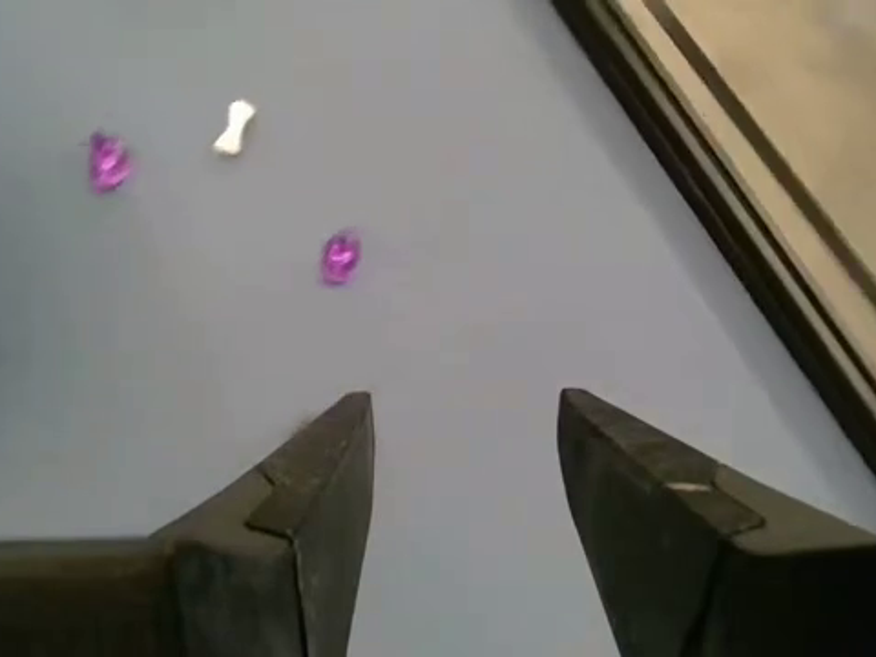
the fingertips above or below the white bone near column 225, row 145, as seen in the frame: below
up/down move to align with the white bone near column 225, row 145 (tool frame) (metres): up 0.04
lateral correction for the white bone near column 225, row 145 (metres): left 0.09
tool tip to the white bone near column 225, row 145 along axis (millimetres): 166
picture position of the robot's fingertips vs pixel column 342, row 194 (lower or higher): lower
